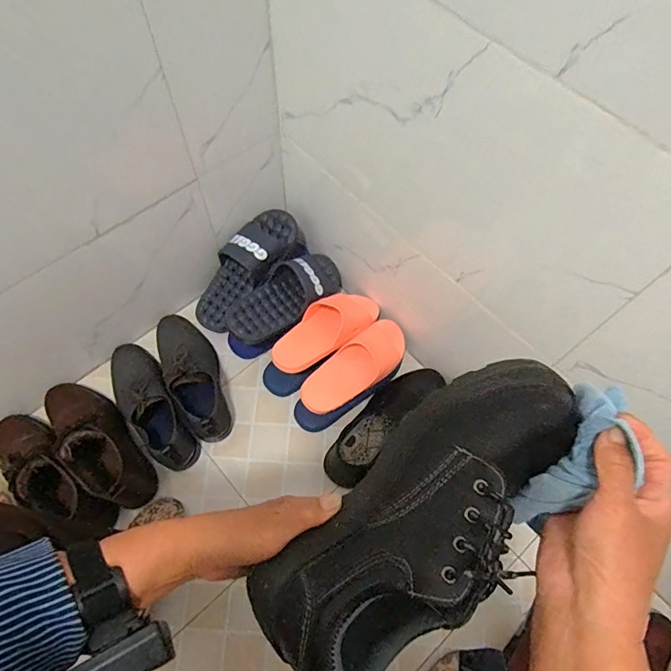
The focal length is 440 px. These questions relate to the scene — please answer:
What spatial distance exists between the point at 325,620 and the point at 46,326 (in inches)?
27.29

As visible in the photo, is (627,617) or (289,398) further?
(289,398)

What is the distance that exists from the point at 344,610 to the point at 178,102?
649 millimetres

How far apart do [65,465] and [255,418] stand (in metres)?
0.32

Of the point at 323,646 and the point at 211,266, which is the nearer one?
the point at 323,646

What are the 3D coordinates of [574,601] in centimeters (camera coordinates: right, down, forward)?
(14.1, 15.7, 24.7)

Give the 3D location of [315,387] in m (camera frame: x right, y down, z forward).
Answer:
(-0.036, 0.093, 0.767)

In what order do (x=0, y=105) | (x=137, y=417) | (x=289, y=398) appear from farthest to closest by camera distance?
1. (x=289, y=398)
2. (x=137, y=417)
3. (x=0, y=105)

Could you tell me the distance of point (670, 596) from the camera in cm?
74.1

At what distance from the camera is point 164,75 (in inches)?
23.48

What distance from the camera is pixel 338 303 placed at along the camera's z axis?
2.736 ft

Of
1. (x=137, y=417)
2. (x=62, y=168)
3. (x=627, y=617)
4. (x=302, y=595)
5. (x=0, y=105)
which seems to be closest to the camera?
(x=627, y=617)

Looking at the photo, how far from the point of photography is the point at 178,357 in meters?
0.79

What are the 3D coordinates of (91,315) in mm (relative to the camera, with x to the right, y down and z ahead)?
(-434, -32, 789)

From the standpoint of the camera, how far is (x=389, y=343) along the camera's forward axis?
0.82 meters

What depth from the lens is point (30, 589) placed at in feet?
0.98

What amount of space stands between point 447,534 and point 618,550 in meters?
0.10

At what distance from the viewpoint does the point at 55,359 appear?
793mm

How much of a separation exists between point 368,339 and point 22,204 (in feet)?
1.76

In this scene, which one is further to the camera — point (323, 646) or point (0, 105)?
point (0, 105)

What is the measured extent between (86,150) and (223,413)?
438 mm

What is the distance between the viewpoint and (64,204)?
2.032 feet

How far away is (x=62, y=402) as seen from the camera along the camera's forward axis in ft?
2.63
